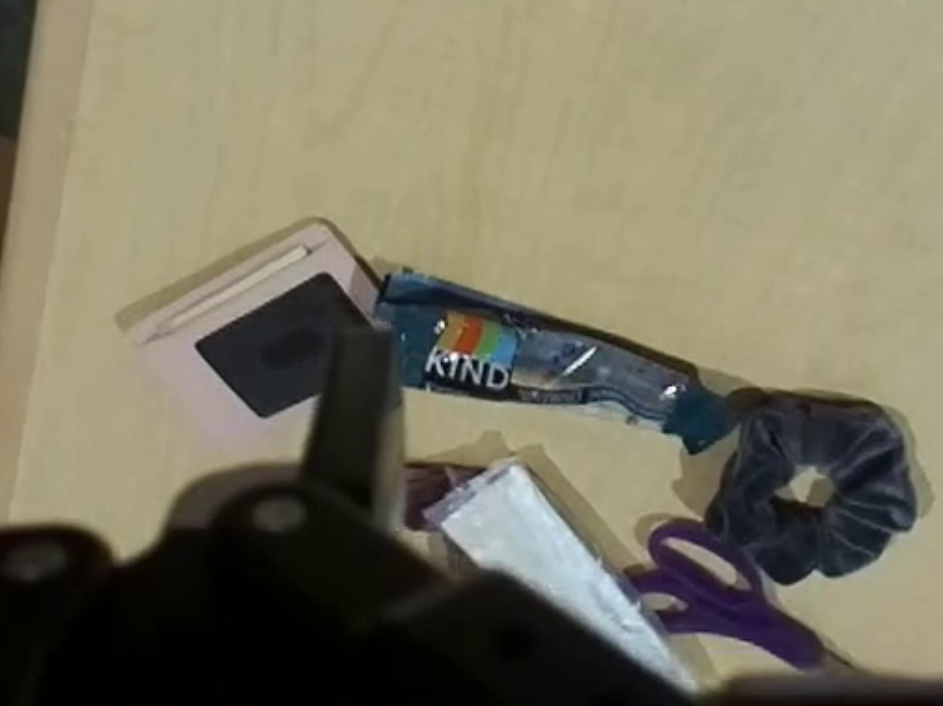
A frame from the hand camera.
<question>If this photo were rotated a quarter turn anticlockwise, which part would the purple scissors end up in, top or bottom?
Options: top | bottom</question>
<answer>top</answer>
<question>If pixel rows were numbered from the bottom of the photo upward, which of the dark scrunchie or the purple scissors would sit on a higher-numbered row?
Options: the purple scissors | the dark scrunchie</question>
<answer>the dark scrunchie</answer>
